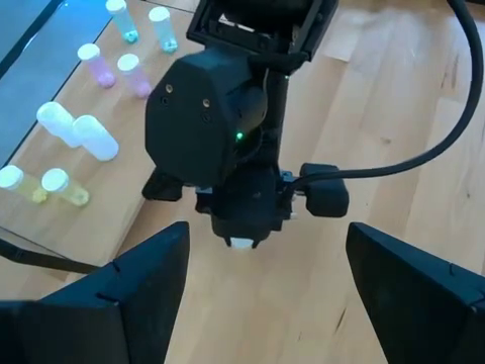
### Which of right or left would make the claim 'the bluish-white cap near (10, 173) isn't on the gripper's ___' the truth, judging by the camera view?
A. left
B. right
B. right

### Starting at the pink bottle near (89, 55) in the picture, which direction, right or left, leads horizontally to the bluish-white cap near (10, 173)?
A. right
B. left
B. left

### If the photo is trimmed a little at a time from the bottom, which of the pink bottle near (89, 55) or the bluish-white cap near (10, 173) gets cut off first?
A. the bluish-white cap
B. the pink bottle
A. the bluish-white cap

